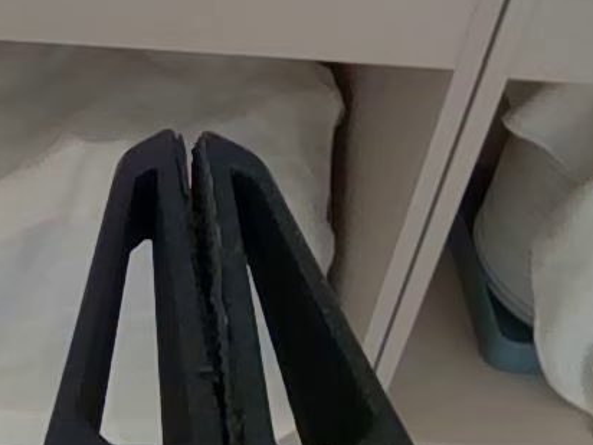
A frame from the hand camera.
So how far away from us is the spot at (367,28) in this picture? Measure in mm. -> 565 mm.
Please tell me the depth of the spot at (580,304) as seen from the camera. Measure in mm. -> 866 mm.
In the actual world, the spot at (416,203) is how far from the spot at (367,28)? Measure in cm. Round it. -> 15 cm.
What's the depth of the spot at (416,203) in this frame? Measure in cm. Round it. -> 67 cm.
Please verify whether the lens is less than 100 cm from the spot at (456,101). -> Yes.
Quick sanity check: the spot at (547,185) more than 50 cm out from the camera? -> Yes.
